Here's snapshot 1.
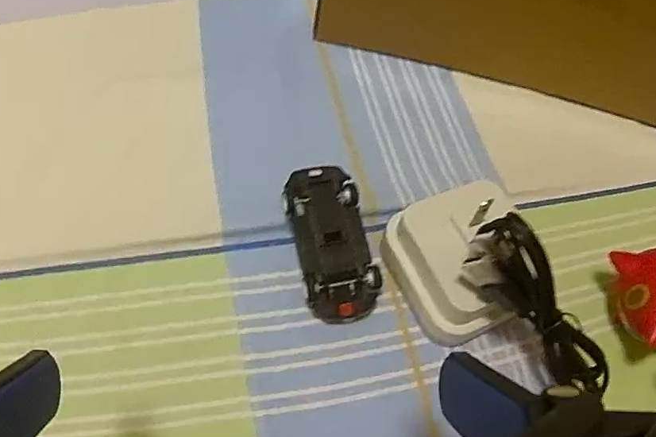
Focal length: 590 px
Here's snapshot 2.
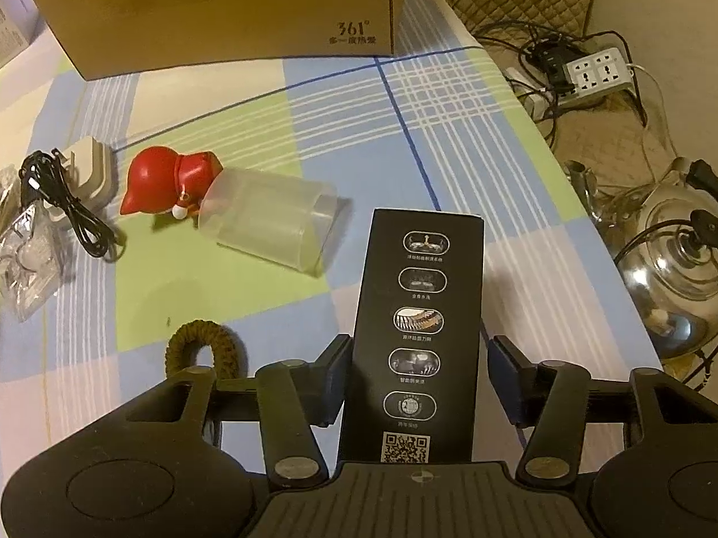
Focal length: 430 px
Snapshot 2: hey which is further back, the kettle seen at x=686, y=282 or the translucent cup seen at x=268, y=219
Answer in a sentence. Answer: The kettle is deeper.
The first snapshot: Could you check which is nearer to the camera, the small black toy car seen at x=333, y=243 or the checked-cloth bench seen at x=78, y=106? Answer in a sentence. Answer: It looks like the small black toy car is nearer.
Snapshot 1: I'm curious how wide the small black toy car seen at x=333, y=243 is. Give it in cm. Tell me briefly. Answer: 3.1 cm
